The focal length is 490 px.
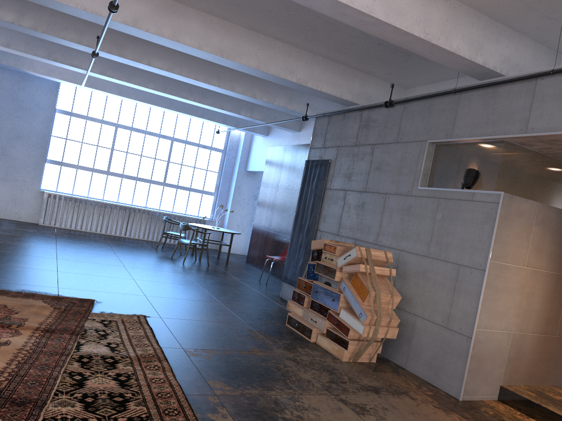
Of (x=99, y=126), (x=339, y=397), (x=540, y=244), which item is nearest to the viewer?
(x=339, y=397)

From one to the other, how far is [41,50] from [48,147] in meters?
4.02

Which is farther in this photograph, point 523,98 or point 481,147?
point 481,147

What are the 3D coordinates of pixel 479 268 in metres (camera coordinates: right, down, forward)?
(1.82, 0.48, 4.97)

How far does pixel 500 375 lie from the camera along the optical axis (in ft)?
16.8

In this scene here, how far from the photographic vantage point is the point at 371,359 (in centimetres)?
560

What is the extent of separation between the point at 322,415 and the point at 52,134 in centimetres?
1151

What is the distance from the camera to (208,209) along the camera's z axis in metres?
14.6

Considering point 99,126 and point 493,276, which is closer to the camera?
point 493,276

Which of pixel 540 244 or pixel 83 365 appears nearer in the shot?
pixel 83 365

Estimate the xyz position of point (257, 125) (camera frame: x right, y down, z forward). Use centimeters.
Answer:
(-99, -215, 1094)

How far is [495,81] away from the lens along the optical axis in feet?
17.0

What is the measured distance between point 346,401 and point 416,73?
5.10 metres

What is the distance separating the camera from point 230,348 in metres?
5.11

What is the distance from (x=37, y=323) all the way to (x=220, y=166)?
34.0 ft

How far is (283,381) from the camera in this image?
175 inches

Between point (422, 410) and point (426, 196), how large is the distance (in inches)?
98.3

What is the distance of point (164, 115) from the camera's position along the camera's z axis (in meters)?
13.7

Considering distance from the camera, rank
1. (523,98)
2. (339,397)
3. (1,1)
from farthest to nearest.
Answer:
(1,1), (523,98), (339,397)

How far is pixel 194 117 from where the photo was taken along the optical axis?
12.6 m

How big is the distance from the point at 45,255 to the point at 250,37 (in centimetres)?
504

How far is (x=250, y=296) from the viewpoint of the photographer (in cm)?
821

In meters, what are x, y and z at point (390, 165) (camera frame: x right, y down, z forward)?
(1.20, -0.75, 6.56)
